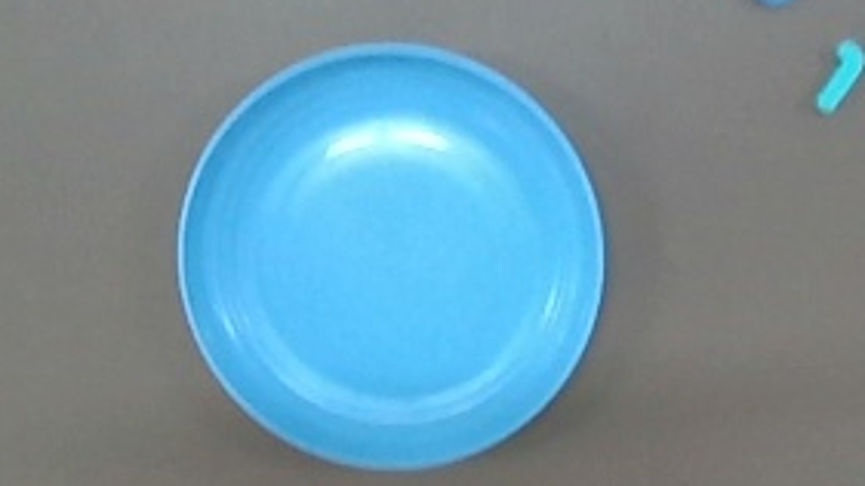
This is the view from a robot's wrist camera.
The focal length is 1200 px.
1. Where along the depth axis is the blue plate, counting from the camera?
About 22.6 in
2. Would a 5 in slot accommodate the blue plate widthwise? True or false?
False
